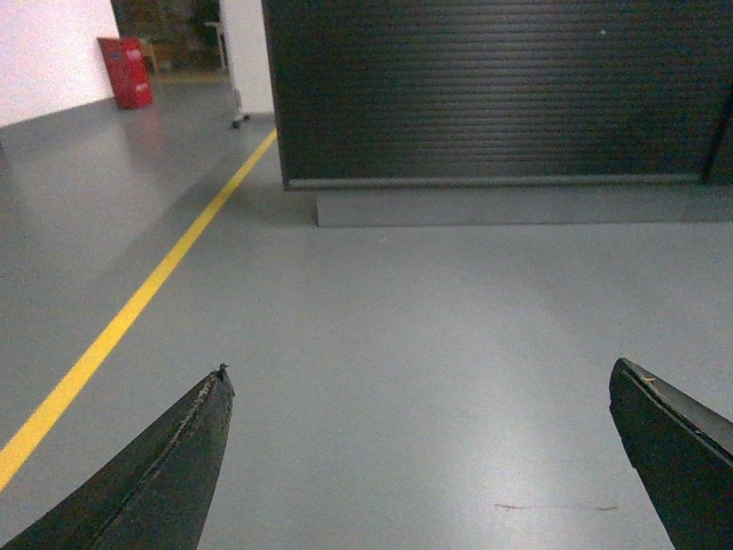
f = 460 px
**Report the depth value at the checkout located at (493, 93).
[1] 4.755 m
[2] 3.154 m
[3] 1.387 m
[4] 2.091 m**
3

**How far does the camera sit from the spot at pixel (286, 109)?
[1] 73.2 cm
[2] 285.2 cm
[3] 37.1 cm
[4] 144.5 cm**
4

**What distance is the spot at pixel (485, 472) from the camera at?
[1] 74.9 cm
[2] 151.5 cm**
1

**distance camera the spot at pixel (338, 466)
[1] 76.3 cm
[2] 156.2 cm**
1

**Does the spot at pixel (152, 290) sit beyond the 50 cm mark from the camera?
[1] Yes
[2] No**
1

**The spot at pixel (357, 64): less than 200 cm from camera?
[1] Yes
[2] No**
1

